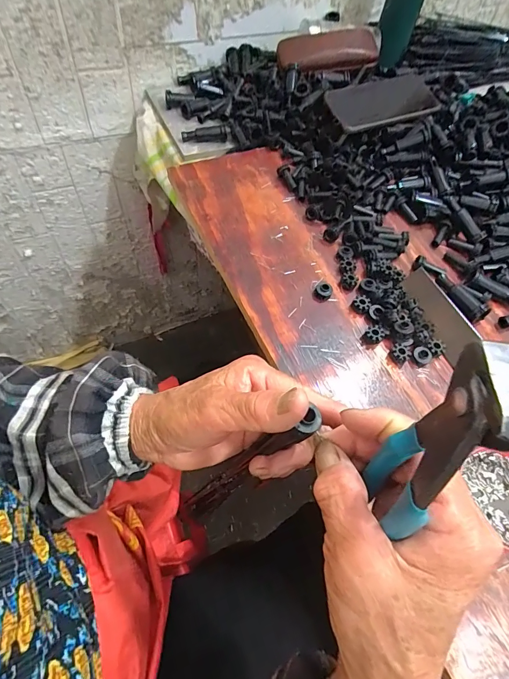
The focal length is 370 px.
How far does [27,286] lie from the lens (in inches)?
34.30

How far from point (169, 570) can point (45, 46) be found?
750 millimetres

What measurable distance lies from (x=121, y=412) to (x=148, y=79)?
2.060 feet

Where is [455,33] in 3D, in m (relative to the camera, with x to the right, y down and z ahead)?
(0.408, -0.623, 0.753)

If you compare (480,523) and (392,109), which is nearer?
(480,523)

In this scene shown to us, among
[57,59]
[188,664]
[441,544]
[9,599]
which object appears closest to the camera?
[441,544]

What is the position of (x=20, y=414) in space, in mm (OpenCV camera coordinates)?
(-161, 52, 254)

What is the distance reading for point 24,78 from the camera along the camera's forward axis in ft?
1.83

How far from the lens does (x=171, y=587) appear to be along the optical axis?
17.34 inches

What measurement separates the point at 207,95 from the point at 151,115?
3.83 inches

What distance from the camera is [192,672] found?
1.186 feet

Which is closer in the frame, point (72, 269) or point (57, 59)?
point (57, 59)

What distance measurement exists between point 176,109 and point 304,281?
402 mm

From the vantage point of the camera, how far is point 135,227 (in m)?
0.86

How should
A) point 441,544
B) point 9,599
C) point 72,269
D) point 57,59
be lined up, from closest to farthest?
point 441,544, point 9,599, point 57,59, point 72,269

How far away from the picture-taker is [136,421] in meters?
0.25

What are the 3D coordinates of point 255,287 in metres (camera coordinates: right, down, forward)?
(0.001, -0.058, 0.412)

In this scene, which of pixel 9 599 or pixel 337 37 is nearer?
pixel 9 599

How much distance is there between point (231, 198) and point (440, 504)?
1.431 ft

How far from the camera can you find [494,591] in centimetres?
28.2

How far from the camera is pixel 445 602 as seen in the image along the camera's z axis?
145 millimetres

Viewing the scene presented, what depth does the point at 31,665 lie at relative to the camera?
0.646ft
